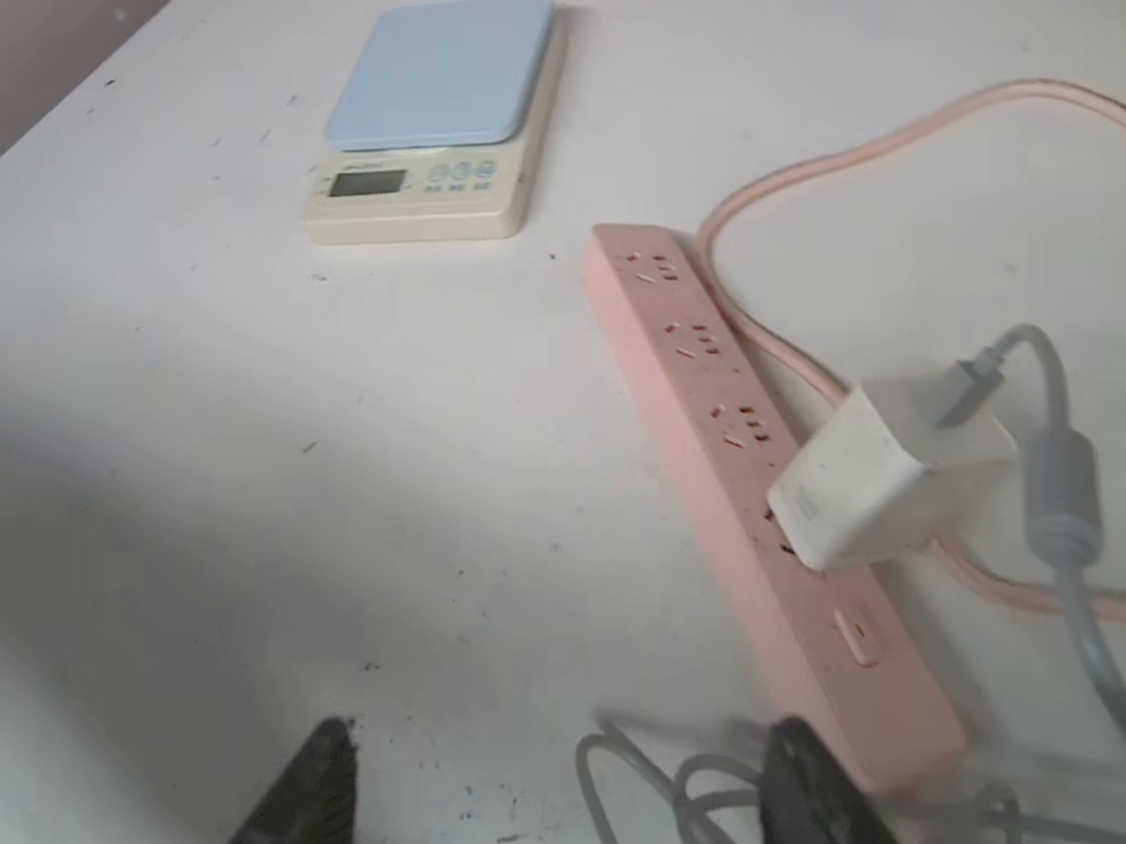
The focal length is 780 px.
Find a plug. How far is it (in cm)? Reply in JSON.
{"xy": [874, 482], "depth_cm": 23.0}
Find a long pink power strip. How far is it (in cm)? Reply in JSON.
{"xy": [843, 669], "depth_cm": 23.6}
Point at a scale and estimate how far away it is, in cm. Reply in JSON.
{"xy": [437, 123], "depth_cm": 44.8}
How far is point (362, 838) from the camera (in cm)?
27.7
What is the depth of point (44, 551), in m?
0.384
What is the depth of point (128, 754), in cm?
31.6
